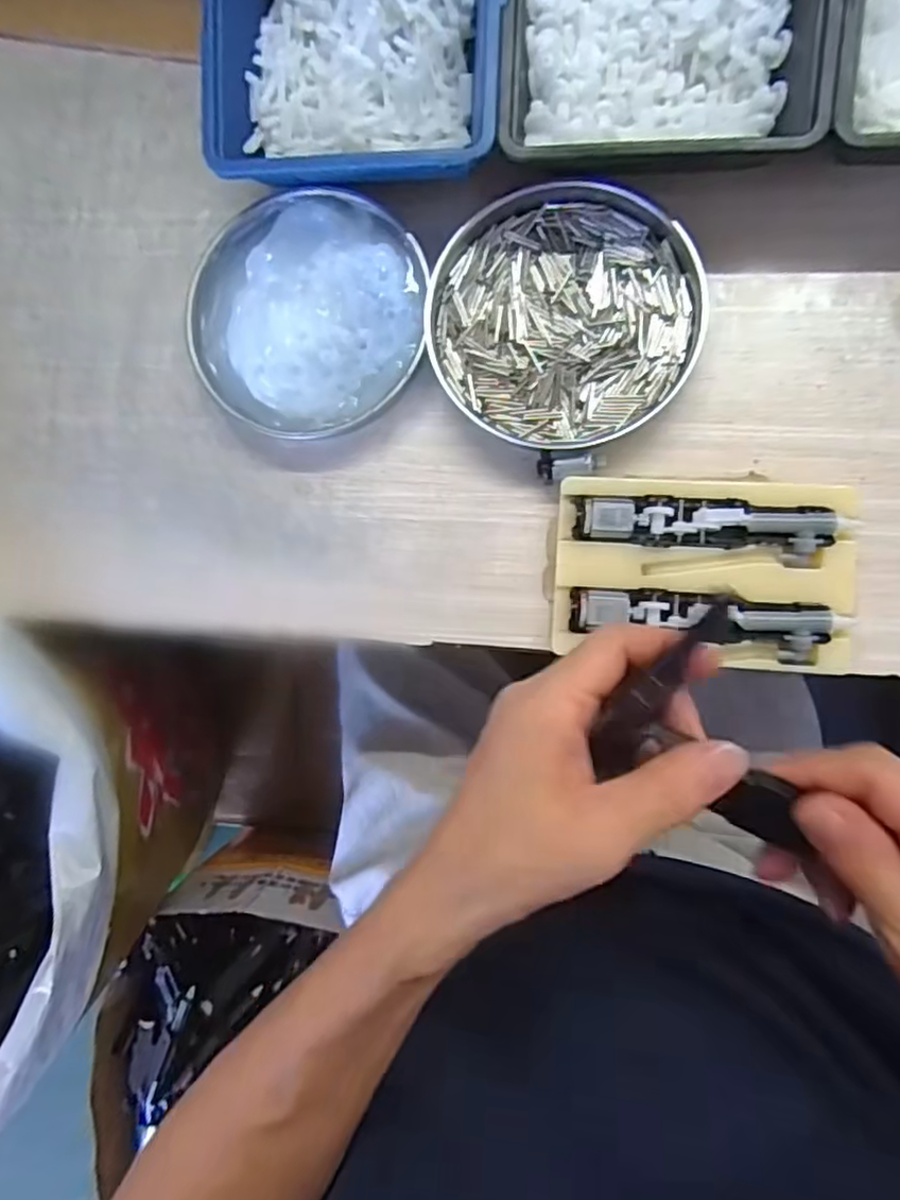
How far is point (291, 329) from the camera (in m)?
0.35
